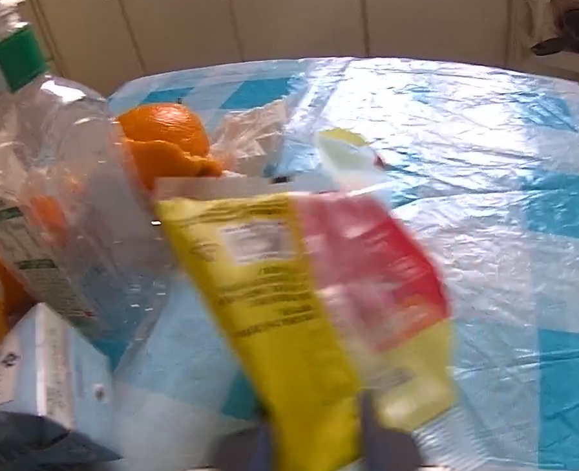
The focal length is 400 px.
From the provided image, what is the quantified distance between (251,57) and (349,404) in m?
1.156

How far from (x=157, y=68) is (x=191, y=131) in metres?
1.156

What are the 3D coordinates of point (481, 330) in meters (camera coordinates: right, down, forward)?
(0.070, 0.033, 0.131)

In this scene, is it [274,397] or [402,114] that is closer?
[274,397]

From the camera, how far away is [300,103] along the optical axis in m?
0.291

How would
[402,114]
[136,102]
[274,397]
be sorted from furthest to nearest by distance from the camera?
[136,102] → [402,114] → [274,397]

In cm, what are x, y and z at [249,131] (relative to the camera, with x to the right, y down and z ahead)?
(-2.3, -5.9, 21.8)

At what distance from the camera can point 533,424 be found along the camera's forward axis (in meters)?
0.100

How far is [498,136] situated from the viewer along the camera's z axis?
0.728 ft

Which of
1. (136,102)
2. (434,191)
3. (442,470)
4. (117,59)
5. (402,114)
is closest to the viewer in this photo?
(442,470)

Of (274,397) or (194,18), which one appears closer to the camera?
(274,397)

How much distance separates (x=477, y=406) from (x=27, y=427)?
0.139 m

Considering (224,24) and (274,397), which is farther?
(224,24)

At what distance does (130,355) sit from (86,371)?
39mm

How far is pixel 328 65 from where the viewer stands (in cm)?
34.4

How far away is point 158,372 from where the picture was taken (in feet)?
0.475

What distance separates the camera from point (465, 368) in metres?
0.122

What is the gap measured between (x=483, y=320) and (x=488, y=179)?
93 mm

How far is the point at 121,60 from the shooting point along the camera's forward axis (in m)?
1.188

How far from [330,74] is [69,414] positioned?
31.6 centimetres

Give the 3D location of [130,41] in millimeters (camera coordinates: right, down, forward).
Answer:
(-525, -657, 1131)

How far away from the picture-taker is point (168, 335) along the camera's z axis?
0.517 feet

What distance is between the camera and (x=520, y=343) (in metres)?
0.123
